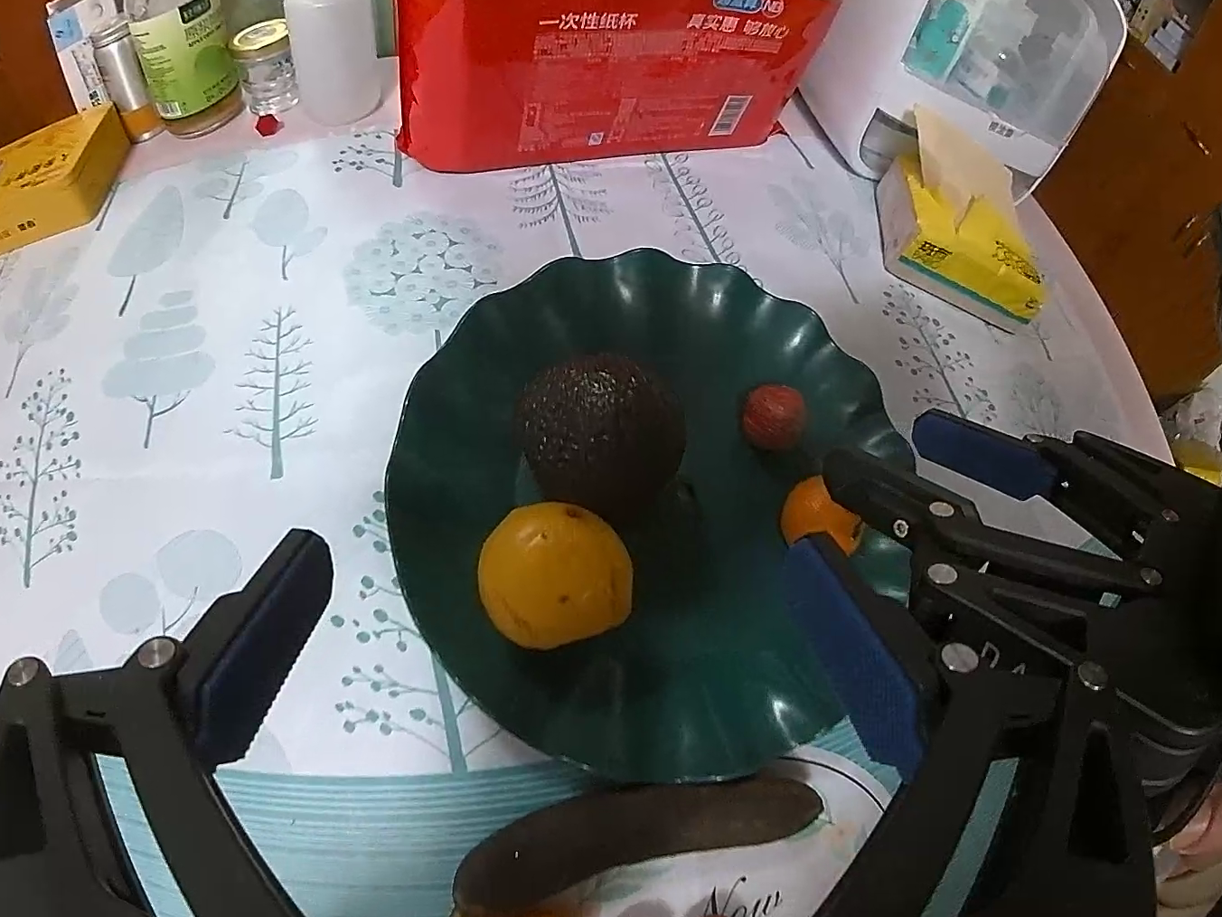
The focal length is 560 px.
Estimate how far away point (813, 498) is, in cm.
21.3
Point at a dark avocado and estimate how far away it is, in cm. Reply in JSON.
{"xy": [599, 433], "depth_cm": 19.1}
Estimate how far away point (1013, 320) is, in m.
0.313
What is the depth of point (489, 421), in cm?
23.9
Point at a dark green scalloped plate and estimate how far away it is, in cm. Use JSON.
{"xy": [737, 311], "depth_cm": 27.8}
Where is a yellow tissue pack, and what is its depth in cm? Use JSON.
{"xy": [963, 239], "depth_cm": 29.1}
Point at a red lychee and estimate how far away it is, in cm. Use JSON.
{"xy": [774, 415], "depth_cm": 23.4}
